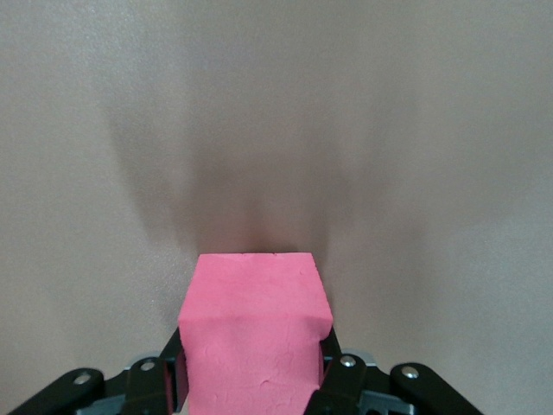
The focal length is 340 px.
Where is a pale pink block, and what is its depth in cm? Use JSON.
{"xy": [256, 317], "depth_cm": 12.9}
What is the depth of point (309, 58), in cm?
15.3
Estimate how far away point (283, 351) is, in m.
0.132
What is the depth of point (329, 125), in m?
0.163
